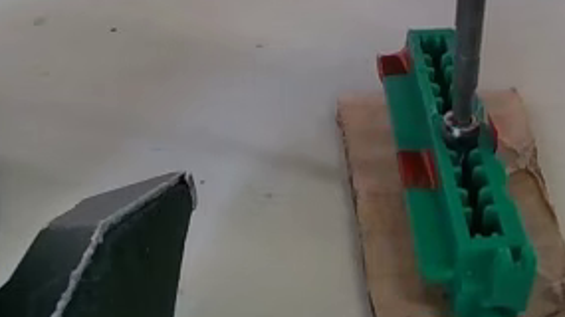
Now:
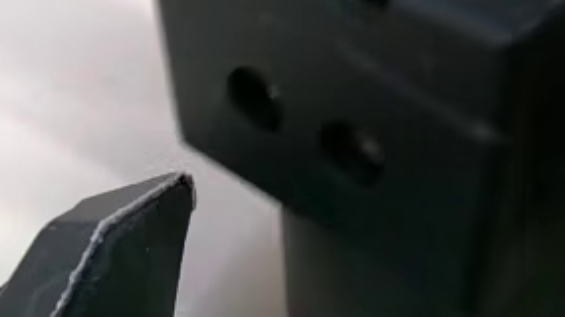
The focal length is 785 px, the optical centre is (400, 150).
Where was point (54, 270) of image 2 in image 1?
on the gripper
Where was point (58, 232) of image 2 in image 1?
on the gripper
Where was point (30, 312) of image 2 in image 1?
on the gripper
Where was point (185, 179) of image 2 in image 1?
on the gripper
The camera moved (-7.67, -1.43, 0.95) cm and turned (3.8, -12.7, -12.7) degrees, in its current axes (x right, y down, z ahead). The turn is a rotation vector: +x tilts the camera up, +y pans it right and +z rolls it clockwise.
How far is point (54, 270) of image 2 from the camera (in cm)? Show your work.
In image 1: it moves with the camera, so can't triangulate
Estimated depth ≈ 6.9 cm
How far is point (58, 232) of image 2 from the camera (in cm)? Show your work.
In image 1: it moves with the camera, so can't triangulate
Estimated depth ≈ 7.4 cm
